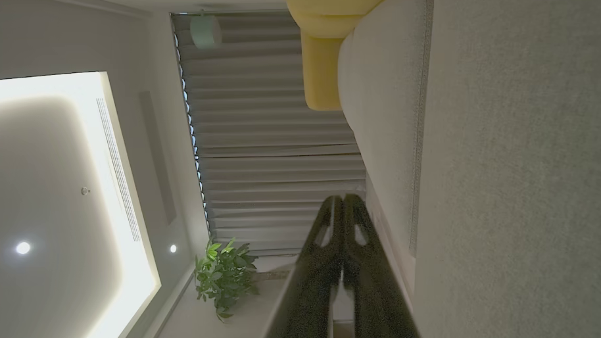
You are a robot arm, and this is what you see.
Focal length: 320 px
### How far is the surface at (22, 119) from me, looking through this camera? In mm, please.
Approx. 2239 millimetres.

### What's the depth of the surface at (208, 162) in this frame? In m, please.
Approx. 4.075 metres.

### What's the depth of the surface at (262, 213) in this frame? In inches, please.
Approx. 166.5 inches.

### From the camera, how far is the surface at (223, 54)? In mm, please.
Approx. 3660 millimetres.

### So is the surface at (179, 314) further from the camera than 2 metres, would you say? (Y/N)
Y.

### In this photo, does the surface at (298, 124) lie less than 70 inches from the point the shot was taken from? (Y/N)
N.

